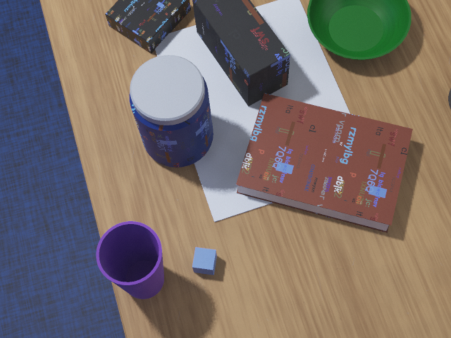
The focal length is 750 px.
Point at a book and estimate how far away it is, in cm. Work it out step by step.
Location: (325, 162)
Edge pixels: (249, 143), (400, 181)
Apparent span = sqrt((400 - 249)**2 + (181 - 143)**2) = 156 px
Real span ~ 18.3 cm
Depth = focal length * real span / apparent span = 750 * 18.3 / 156 = 88.0 cm
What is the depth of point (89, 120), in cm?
96.2
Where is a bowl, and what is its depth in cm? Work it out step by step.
Location: (359, 26)
Edge pixels: (311, 29), (409, 29)
Apparent span = 409 - 311 = 98 px
Real span ~ 12.3 cm
Depth = focal length * real span / apparent span = 750 * 12.3 / 98 = 94.1 cm
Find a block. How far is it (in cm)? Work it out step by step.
Location: (204, 260)
Edge pixels: (202, 273), (206, 249)
Apparent span = sqrt((206 - 202)**2 + (273 - 249)**2) = 24 px
Real span ~ 2.9 cm
Depth = focal length * real span / apparent span = 750 * 2.9 / 24 = 90.6 cm
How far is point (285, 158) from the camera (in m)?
0.898
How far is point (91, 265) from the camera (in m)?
1.552
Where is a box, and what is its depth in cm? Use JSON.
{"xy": [243, 46], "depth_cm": 90.3}
